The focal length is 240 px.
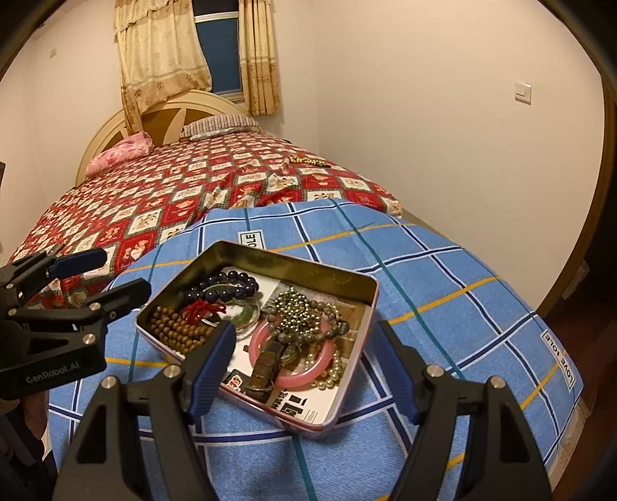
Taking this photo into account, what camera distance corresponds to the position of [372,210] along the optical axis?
0.383 meters

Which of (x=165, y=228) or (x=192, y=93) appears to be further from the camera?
(x=192, y=93)

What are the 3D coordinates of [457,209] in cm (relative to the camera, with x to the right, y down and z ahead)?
(84.7, -29.2, 104.7)

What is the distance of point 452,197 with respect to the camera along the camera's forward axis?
41.64 inches

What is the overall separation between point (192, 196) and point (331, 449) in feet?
1.804

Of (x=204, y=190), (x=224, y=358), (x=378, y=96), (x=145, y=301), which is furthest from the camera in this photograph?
(x=378, y=96)

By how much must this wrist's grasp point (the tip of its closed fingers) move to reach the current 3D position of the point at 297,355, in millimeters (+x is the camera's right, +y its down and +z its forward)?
(-4, 44, 66)

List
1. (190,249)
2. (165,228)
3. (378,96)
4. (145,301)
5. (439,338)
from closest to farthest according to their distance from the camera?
(145,301) → (439,338) → (190,249) → (165,228) → (378,96)

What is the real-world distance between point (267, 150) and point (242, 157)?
134 millimetres

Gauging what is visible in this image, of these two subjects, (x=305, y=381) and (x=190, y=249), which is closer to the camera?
(x=305, y=381)

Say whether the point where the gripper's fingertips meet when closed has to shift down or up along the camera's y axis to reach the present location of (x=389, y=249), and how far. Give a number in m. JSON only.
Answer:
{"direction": "up", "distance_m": 0.054}

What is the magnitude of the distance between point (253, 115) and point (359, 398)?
7.688 ft

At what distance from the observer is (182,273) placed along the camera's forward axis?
23.6 centimetres

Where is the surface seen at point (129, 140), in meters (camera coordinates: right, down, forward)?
(-1.400, -1.003, 1.354)

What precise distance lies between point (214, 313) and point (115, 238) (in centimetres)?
38.0

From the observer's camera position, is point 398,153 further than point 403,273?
Yes

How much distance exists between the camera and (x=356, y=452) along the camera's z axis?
0.130m

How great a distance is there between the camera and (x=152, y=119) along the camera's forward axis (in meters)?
1.511

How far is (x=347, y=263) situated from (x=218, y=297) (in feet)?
0.533

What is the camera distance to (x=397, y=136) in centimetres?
127.4

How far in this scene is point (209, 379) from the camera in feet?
0.249

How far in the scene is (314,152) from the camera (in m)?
2.334

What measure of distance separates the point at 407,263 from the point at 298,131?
2.338m

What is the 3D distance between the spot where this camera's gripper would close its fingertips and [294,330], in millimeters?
75

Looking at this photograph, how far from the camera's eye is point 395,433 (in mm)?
137

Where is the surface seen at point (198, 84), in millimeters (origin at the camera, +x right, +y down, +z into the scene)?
(-917, -1606, 1523)

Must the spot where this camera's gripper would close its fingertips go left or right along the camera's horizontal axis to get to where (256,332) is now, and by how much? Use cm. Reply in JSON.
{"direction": "left", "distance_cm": 4.3}
